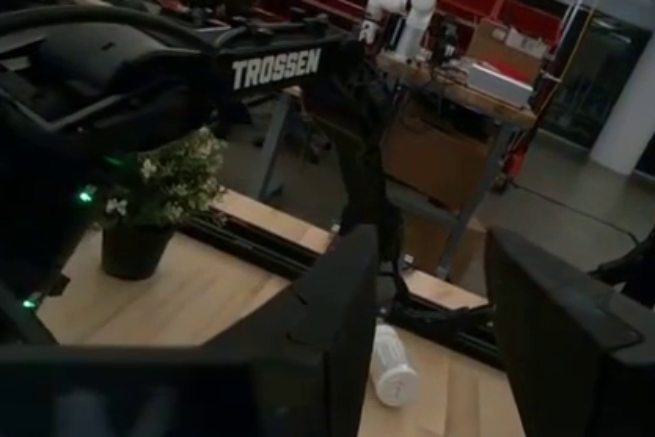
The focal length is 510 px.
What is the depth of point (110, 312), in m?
0.571
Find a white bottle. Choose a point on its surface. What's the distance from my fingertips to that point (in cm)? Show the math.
Where the fingertips would meet: pixel (439, 254), depth ~ 11.0 cm
White bottle: pixel (395, 378), depth ~ 58.1 cm
Forward = object depth - fingertip depth = 58.1 - 11.0 = 47.1 cm
Right of the fingertips ~ -0.7 cm
Down from the fingertips ~ 22.4 cm
Distance = sqrt(forward**2 + right**2 + down**2) = sqrt(47.1**2 + (-0.7)**2 + 22.4**2) = 52.2 cm
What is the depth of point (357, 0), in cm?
465.1
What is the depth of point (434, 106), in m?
2.658
